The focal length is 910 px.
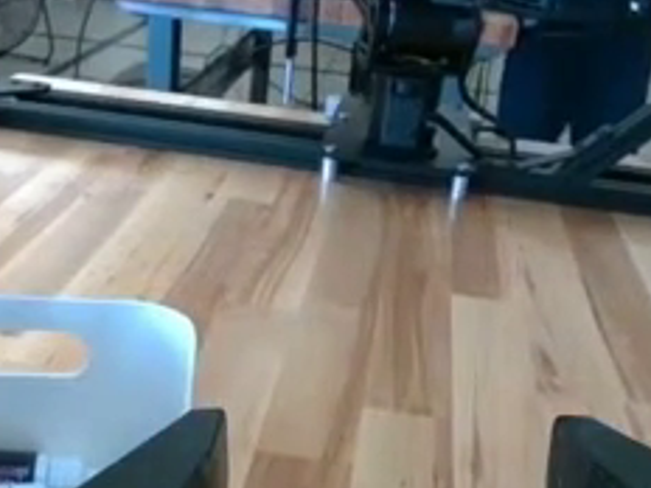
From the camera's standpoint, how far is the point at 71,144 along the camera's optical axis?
782mm

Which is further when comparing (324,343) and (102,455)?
(324,343)

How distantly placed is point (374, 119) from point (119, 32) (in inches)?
128.29

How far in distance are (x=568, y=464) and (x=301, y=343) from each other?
40.1 centimetres

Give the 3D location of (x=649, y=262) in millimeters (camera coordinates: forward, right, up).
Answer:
(665, 237, -14)

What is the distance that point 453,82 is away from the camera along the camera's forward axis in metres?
0.78

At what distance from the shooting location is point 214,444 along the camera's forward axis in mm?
94

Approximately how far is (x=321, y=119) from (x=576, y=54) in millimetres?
1023

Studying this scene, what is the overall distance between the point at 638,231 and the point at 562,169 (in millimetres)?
85

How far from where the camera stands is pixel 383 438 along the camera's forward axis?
42.2 cm

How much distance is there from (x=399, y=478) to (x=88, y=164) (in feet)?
1.46

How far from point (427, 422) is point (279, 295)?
0.490 ft

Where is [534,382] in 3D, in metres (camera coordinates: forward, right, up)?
(0.484, 0.112, -0.075)

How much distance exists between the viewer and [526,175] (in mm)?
767

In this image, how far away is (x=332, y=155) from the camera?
2.497 feet

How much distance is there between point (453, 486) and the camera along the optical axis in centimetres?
39.2

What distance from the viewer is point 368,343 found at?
0.51 meters

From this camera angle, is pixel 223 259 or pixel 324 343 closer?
pixel 324 343

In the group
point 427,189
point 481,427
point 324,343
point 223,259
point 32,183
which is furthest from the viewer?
point 427,189

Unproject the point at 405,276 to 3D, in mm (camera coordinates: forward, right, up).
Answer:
(599, 53, -22)

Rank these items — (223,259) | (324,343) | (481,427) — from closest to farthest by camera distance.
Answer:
(481,427) → (324,343) → (223,259)

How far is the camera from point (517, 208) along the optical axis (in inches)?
29.28

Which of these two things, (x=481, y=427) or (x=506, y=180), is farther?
(x=506, y=180)
